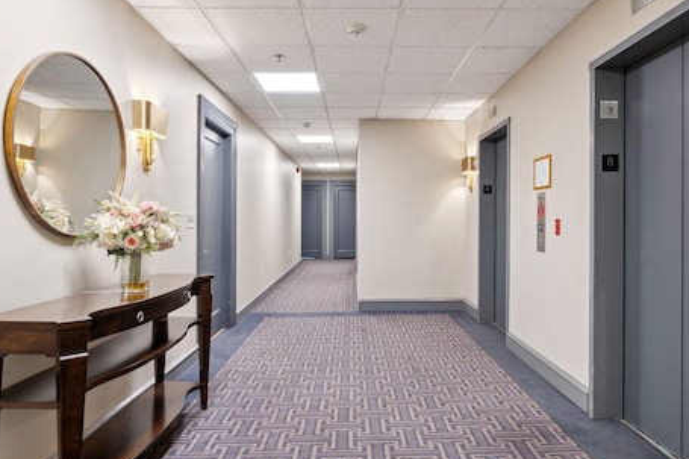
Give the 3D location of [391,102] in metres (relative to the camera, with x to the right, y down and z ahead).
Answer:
(0.51, -1.37, 5.04)

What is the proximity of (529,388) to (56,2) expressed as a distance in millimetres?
3537

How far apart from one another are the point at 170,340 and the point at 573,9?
9.97 ft

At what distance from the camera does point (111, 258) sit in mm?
2669

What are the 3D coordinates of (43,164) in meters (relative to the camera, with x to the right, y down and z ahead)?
(-1.28, -0.28, 2.04)

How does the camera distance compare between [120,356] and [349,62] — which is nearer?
[120,356]

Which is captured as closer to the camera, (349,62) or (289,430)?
(289,430)

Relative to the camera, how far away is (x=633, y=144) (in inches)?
103

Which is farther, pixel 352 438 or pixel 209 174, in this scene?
pixel 209 174

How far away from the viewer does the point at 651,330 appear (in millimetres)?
2467

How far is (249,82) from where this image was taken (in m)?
4.38

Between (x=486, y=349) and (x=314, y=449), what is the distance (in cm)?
233

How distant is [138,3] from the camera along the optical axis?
2.81 metres

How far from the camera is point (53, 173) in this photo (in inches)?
83.0

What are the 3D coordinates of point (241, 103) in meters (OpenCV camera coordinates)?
(-1.12, -1.38, 5.21)

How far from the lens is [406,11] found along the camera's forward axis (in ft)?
9.34

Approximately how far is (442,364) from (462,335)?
3.34 ft

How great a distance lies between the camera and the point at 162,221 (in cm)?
231

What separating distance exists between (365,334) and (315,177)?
8.30m

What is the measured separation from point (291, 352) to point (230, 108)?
268cm

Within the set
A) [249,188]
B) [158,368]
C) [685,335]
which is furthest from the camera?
[249,188]

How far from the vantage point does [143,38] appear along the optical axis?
3020 mm

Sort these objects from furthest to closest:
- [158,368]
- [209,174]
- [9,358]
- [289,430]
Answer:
1. [209,174]
2. [158,368]
3. [289,430]
4. [9,358]
